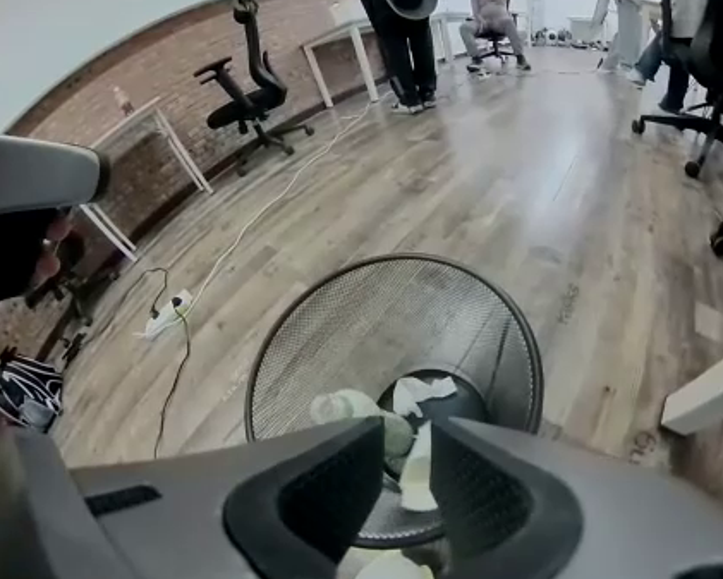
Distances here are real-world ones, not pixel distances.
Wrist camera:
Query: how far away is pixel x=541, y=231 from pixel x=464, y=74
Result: ~2.85 metres
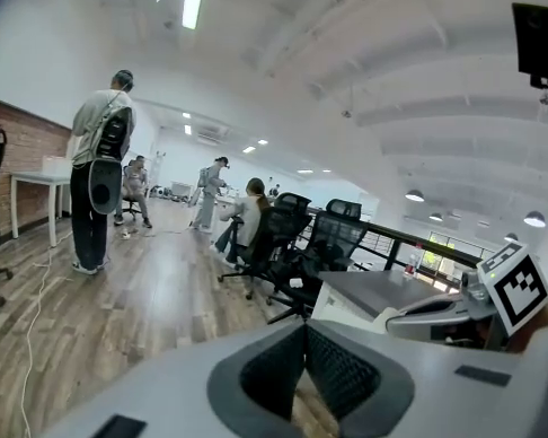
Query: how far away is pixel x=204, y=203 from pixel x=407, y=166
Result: ~6.19 metres
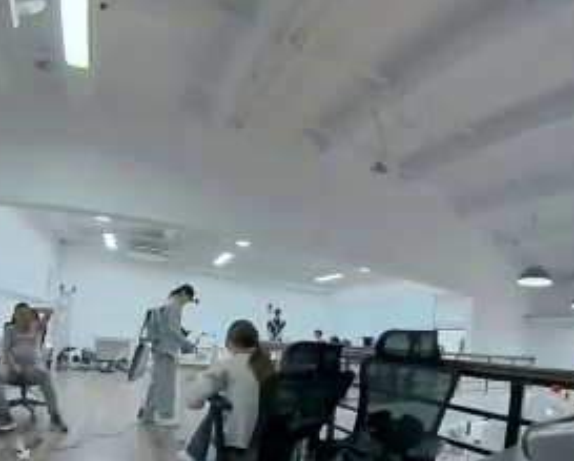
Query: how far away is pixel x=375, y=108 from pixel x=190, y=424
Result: ~4.00 metres
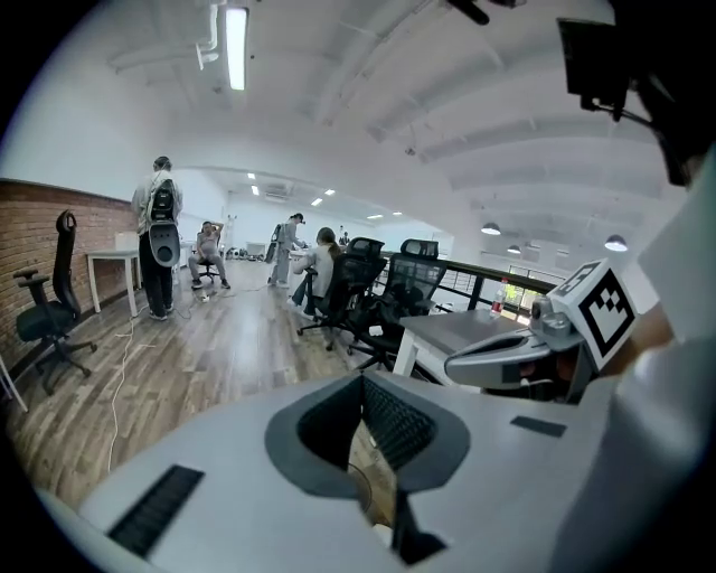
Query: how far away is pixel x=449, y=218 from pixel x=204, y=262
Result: ~6.66 metres
